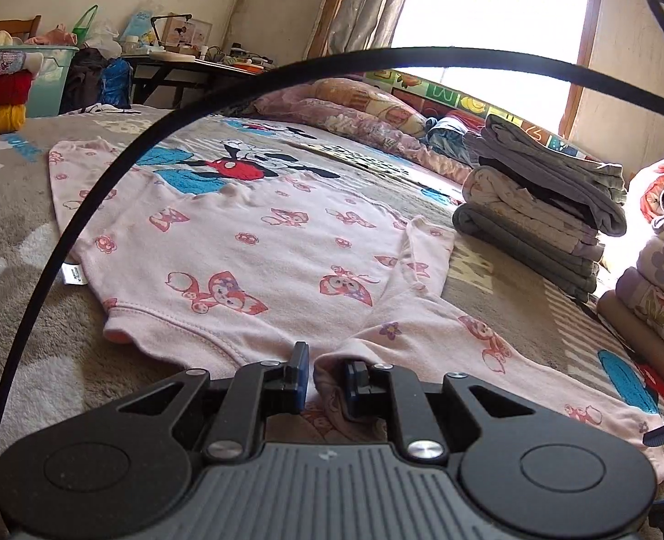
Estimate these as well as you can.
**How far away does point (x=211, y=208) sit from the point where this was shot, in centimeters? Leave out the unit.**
26.7

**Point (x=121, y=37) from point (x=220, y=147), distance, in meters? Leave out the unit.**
1.522

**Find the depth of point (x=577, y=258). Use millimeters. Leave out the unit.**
397

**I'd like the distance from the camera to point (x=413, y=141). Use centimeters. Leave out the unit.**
125.5

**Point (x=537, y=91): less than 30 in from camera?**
Nope

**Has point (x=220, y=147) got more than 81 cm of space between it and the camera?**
Nope

